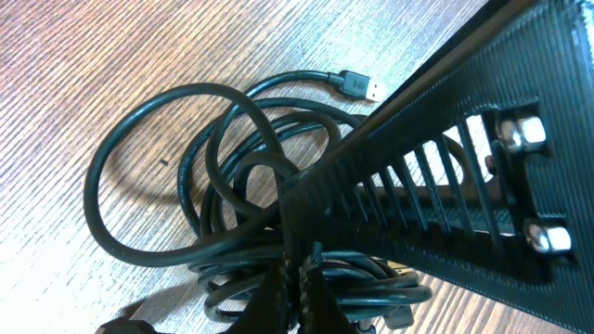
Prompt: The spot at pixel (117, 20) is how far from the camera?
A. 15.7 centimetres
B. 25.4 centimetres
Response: A

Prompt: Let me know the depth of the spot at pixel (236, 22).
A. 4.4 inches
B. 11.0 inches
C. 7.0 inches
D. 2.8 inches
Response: C

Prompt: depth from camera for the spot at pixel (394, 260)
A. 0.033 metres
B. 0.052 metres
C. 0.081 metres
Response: C

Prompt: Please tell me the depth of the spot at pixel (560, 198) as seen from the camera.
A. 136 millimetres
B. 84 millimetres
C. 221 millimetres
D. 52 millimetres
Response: D

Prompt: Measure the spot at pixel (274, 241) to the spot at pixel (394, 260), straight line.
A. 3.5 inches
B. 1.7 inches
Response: B

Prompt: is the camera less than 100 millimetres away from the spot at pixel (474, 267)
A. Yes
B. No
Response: A

